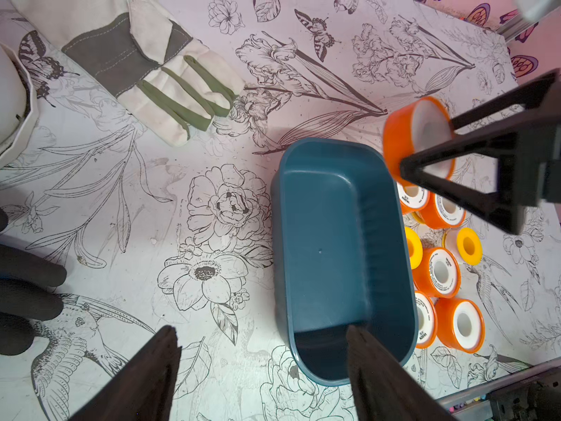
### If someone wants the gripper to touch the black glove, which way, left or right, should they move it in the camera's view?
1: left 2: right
1: left

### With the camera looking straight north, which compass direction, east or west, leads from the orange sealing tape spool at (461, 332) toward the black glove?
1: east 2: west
2: west

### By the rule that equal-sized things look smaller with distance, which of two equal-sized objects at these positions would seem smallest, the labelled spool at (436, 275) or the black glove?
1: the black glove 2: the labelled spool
2: the labelled spool

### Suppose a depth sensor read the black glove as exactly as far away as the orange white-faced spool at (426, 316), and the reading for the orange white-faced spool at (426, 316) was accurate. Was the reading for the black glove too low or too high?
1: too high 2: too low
1: too high

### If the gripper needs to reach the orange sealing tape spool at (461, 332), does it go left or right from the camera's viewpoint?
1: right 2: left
1: right

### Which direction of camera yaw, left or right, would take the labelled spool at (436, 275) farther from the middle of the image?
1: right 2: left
2: left

